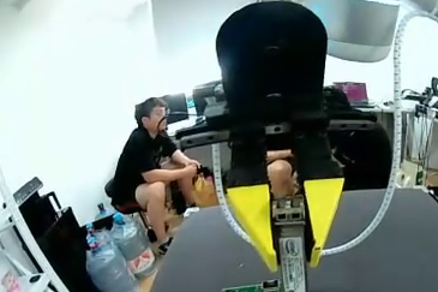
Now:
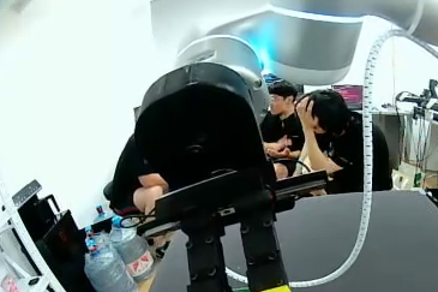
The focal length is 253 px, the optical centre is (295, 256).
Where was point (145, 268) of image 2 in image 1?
[146, 265]
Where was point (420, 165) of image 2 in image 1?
[422, 163]
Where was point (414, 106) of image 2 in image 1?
[416, 104]
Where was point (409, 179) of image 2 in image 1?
[411, 177]
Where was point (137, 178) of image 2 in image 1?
[140, 174]
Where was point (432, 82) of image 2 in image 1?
[434, 80]
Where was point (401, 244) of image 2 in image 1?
[404, 242]
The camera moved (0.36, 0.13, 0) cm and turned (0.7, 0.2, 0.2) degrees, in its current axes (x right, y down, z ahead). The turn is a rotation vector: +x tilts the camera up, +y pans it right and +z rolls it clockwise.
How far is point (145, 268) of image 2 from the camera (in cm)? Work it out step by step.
In image 1: (146, 265)
Lens distortion: too large to triangulate
Depth ≈ 157.7 cm
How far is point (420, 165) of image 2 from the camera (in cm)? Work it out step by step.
In image 1: (422, 163)
Lens distortion: too large to triangulate
Depth ≈ 215.6 cm
